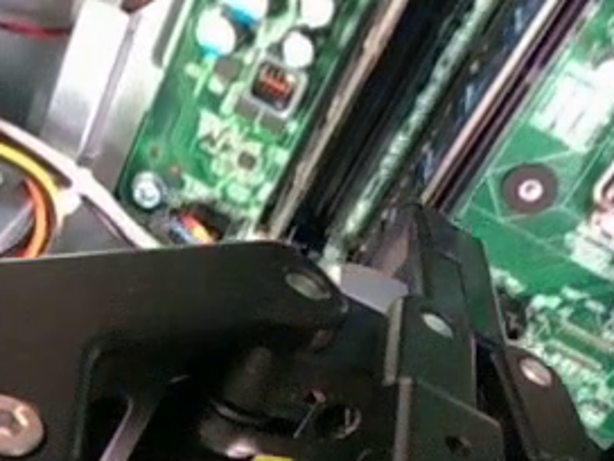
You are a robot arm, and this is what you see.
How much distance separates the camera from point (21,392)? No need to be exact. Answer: Around 8 centimeters.
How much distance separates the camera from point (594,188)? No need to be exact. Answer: Around 19 centimeters.
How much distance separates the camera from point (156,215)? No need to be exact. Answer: Around 20 centimeters.
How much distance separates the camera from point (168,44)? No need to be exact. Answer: Around 20 centimeters.
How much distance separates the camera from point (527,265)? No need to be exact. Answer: Around 20 centimeters.
